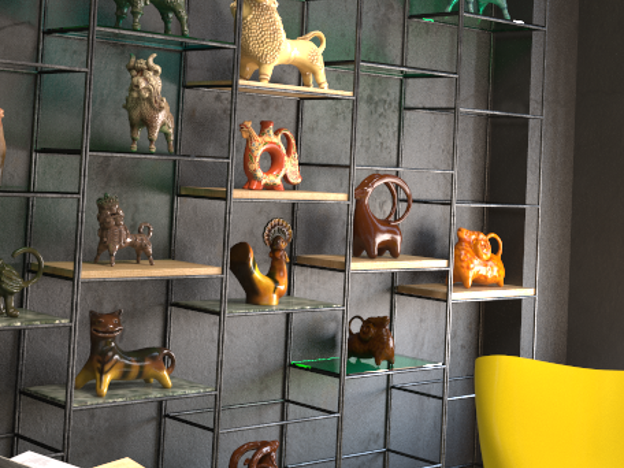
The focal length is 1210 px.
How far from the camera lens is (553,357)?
483cm

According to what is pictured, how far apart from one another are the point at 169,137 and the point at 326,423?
129cm

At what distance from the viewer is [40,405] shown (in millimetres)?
3512

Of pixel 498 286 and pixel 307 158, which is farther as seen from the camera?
pixel 498 286

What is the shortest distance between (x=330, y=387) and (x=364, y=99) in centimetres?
101

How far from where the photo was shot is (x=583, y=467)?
10.7 feet

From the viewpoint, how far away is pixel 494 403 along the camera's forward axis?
332 cm

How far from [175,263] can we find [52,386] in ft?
1.62

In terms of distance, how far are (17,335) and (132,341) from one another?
0.39m

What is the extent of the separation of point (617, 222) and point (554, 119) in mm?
464

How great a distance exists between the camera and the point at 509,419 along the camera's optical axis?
330 centimetres

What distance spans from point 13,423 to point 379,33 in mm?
1853

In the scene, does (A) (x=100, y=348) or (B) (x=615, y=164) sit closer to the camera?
(A) (x=100, y=348)

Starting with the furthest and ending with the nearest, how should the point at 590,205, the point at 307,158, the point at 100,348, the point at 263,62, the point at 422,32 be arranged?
the point at 590,205 → the point at 422,32 → the point at 307,158 → the point at 263,62 → the point at 100,348

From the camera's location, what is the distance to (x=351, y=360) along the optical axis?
4.23m

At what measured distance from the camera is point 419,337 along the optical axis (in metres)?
4.57

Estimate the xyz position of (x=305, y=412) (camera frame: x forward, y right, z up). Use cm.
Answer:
(421, -2, -60)

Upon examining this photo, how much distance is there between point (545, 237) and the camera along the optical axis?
4.75 meters

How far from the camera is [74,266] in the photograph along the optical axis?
3.24 metres

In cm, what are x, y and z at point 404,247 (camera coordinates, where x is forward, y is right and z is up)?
(448, 34, -5)

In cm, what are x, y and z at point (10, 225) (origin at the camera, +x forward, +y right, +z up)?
(340, -84, 3)

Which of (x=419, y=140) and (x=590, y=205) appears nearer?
(x=419, y=140)

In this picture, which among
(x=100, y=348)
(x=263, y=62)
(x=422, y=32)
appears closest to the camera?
(x=100, y=348)
